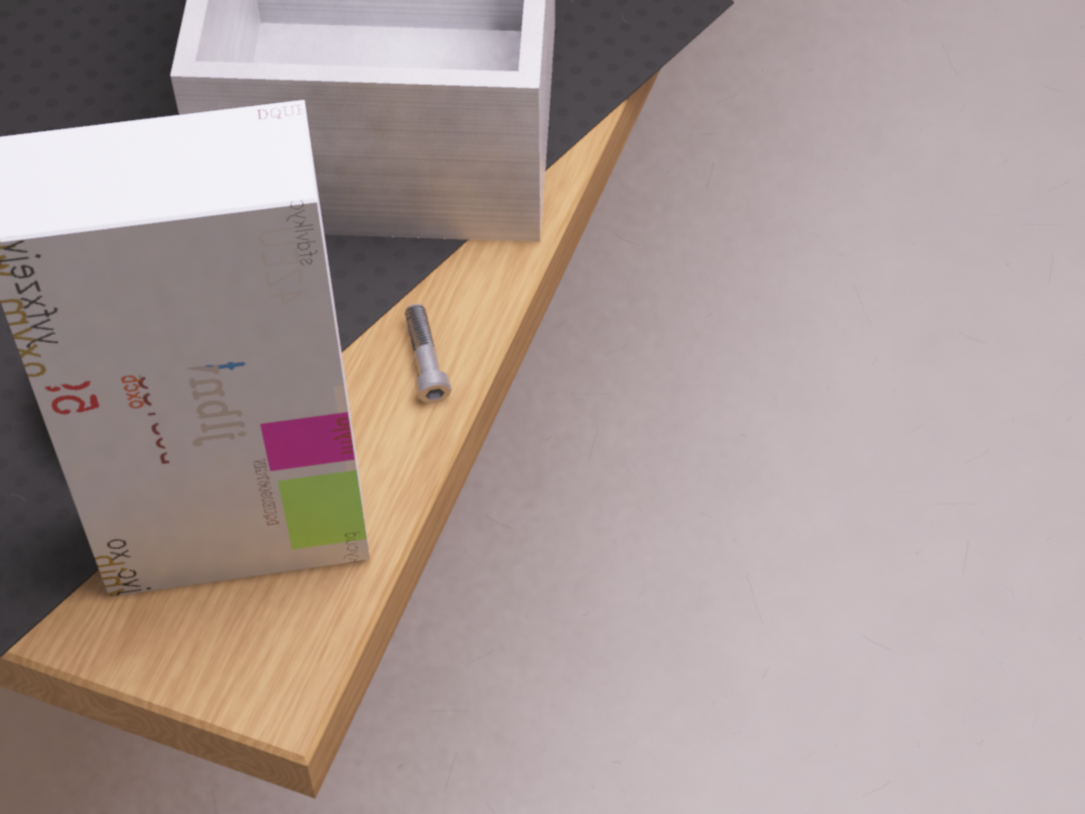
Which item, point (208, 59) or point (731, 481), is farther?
point (731, 481)

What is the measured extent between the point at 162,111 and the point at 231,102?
0.336 feet

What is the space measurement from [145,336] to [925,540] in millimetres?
929

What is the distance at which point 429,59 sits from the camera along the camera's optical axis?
0.803m

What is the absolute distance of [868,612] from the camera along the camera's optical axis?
1.365m

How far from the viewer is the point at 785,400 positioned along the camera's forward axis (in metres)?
1.468

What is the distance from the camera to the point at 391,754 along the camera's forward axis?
1307mm

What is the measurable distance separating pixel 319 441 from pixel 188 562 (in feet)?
0.249

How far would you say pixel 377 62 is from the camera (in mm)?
802

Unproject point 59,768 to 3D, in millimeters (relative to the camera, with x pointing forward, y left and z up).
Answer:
(1302, 314, -235)

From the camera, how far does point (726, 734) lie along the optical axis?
1.313 metres

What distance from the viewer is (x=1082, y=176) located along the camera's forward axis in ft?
5.219

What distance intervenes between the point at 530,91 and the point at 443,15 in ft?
0.443

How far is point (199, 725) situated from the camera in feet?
2.103

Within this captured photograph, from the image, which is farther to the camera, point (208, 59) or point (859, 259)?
point (859, 259)

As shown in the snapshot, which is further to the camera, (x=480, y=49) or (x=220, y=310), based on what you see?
(x=480, y=49)

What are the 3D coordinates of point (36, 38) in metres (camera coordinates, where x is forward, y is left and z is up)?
(0.816, 0.206, 0.150)
